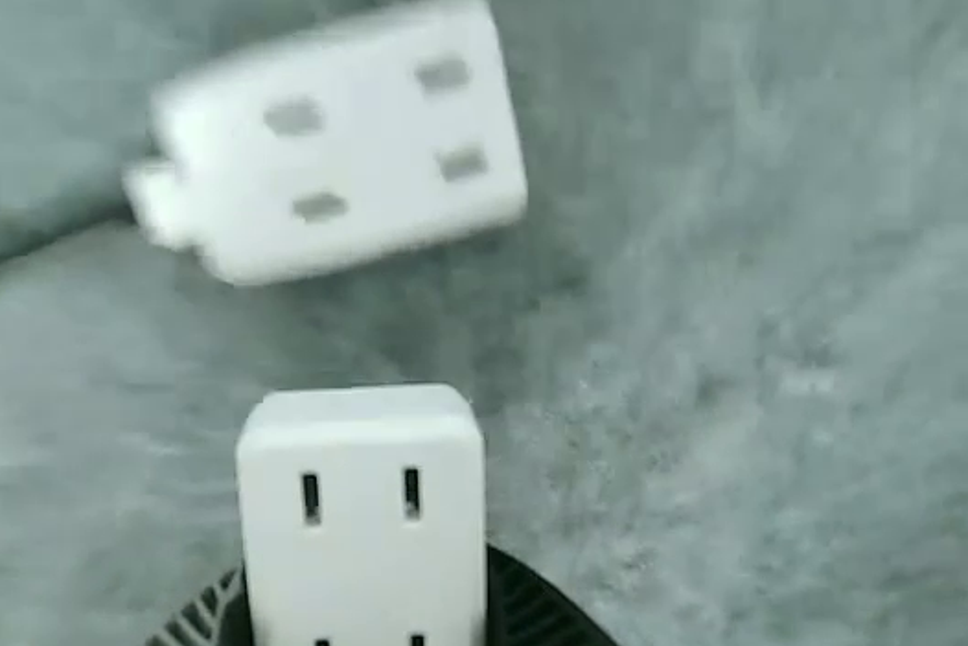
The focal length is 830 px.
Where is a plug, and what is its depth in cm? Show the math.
Location: (357, 479)
Edges: (249, 595), (484, 584)
Apparent size = sqrt((484 - 249)^2 + (595 - 584)^2) = 235 px
True size: about 3.0 cm
Distance = focal length * true size / apparent size = 830 * 3.0 / 235 = 10.6 cm
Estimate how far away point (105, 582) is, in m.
0.163
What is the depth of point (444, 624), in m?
0.107
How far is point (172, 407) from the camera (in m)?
0.150
